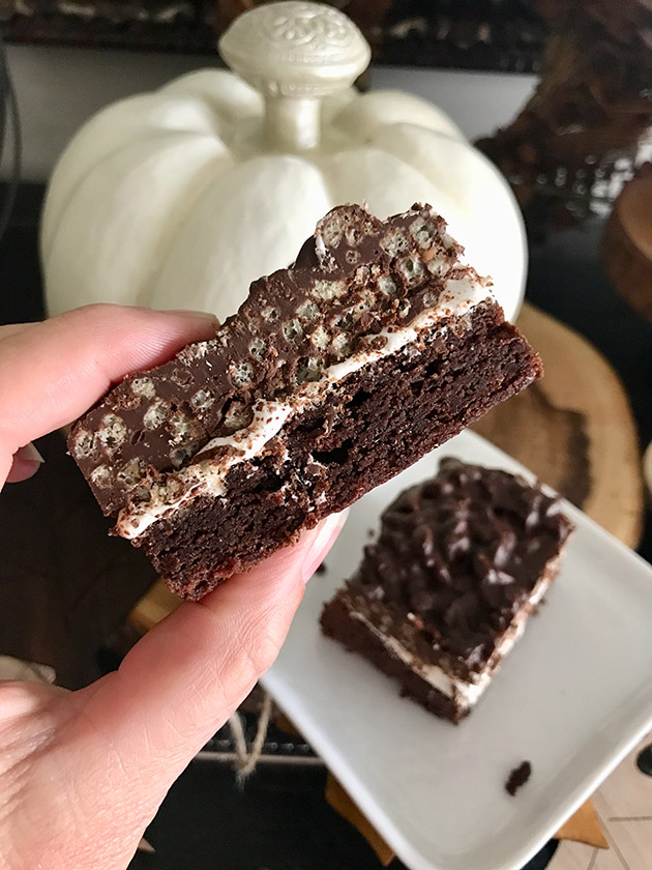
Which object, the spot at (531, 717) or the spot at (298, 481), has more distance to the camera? spot at (531, 717)
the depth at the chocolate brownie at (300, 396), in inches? 5.8
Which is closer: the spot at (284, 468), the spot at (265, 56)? spot at (284, 468)
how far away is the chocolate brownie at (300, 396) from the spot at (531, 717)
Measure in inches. 3.5
